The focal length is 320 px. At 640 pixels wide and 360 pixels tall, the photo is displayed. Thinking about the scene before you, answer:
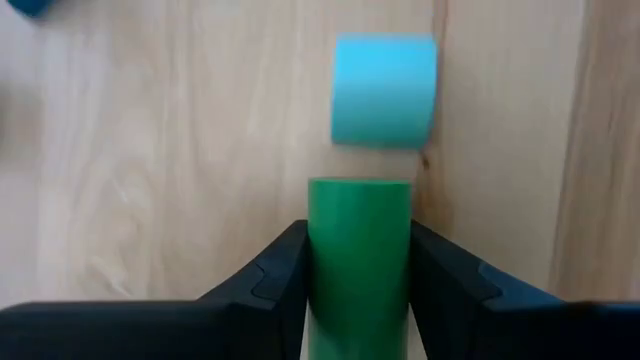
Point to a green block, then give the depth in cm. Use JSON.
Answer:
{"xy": [361, 249], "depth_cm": 8.0}

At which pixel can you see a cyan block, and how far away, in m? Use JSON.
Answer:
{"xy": [385, 90], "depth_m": 0.091}

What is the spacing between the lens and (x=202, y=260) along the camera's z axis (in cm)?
11.6

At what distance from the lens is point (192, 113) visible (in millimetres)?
114

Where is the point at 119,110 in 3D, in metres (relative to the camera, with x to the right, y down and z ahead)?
(-0.073, -0.026, 0.116)

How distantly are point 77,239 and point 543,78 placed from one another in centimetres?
17.3

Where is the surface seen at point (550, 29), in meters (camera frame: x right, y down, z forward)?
(0.073, -0.049, 0.102)

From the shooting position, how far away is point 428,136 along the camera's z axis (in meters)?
0.11

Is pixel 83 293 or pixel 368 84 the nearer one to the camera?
pixel 368 84

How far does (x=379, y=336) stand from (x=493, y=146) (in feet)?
0.23

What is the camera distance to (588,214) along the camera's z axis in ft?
0.34

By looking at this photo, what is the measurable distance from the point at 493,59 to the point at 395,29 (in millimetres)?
33

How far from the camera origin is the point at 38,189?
0.395ft

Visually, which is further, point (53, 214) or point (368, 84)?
point (53, 214)

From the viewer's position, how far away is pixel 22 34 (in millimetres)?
118

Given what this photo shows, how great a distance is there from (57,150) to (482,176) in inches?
5.98

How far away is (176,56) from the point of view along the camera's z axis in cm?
11.3

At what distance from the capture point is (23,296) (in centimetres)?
12.3
